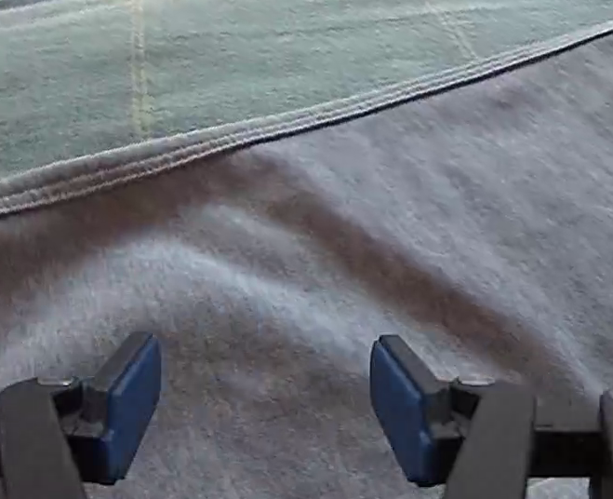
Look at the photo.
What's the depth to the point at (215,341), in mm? 208 millimeters
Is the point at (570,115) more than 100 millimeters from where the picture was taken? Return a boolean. True
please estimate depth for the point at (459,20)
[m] 0.345 meters
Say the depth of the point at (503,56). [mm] 313 millimeters
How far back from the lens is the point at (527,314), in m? 0.216 meters
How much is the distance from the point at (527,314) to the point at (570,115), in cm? 11.4 centimeters
